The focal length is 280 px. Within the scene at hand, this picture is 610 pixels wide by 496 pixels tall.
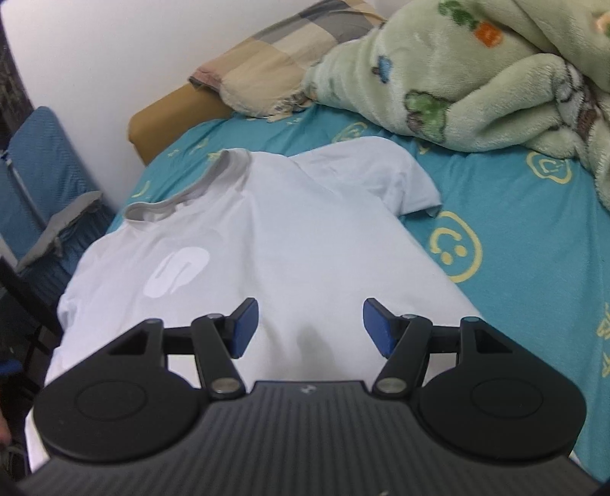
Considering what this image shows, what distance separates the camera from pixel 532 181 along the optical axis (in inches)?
9.78

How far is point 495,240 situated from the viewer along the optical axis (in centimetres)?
22.3

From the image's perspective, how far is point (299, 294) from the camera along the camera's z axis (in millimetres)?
235

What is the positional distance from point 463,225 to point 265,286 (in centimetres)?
19.7

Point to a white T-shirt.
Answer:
(290, 244)

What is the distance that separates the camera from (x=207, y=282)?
27.8cm

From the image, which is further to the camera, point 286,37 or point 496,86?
point 286,37

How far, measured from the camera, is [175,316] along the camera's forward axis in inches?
10.08

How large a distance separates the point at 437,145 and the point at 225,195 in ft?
1.02

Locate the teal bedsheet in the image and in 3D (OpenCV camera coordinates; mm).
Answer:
[534, 214], at (227, -24, 221)

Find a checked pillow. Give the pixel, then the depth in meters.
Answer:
(275,61), 0.703 meters

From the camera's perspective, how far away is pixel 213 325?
8.9 centimetres

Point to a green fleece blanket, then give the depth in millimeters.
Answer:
(477, 73), 255 millimeters

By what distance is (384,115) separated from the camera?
1.278 feet

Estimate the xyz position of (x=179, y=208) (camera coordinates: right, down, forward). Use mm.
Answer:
(-208, -48, 418)

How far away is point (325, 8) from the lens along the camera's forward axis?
0.74 meters

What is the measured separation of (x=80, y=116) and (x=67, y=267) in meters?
0.63

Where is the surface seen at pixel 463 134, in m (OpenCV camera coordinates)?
(0.186, -0.126, 0.293)

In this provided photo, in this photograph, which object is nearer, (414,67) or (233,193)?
(414,67)

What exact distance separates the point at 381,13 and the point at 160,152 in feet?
3.38

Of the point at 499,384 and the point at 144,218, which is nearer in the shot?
the point at 499,384
